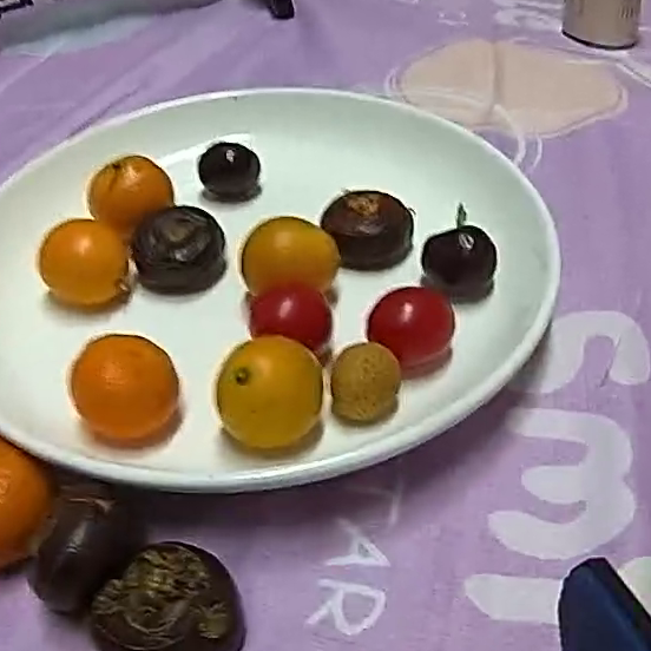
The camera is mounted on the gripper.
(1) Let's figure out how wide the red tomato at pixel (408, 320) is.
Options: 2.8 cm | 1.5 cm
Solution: 2.8 cm
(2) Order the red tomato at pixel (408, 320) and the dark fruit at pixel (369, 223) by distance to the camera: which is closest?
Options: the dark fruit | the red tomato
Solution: the red tomato
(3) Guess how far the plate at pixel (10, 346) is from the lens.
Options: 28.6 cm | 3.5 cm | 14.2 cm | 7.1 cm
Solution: 28.6 cm
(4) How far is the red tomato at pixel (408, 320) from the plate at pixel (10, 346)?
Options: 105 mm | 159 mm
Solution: 159 mm
